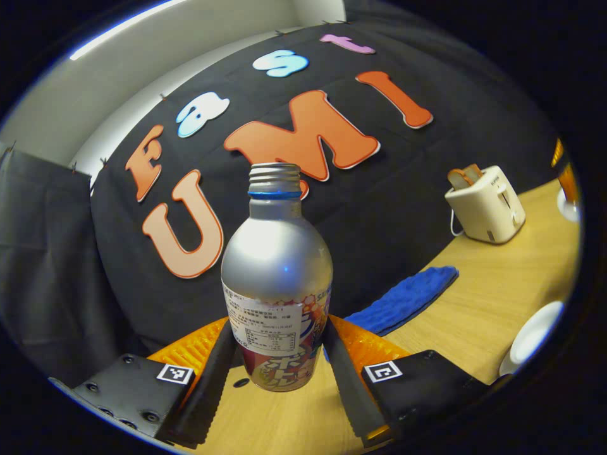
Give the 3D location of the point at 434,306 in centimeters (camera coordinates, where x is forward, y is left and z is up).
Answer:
(30.5, -26.2, -16.7)

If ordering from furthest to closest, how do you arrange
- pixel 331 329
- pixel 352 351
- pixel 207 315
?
1. pixel 207 315
2. pixel 331 329
3. pixel 352 351

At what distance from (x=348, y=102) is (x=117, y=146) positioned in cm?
116.8

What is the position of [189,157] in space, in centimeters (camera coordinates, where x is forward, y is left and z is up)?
(53.4, 35.5, 26.2)

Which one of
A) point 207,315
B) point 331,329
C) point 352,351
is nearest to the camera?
point 352,351

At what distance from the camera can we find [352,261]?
47.5 centimetres

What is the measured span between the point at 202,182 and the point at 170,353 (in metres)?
0.53

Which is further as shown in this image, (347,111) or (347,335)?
(347,111)

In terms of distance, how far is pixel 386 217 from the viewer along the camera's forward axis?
0.49 meters

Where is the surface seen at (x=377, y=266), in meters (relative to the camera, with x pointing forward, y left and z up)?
(0.480, -0.191, -0.111)

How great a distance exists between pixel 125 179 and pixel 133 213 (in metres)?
0.24

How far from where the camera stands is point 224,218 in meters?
0.48

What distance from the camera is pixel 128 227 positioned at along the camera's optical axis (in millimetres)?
538

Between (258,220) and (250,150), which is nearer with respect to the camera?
(258,220)

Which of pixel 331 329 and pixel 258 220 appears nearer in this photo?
pixel 258 220

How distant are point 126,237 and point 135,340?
43.8 centimetres

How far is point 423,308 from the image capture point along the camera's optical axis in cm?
31.6

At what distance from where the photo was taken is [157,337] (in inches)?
17.08

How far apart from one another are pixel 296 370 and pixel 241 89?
84.0cm

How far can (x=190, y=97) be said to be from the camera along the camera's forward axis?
60.0cm

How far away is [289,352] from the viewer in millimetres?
97

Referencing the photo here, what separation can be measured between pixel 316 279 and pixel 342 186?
0.42 metres

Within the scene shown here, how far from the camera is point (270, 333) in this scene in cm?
9.1
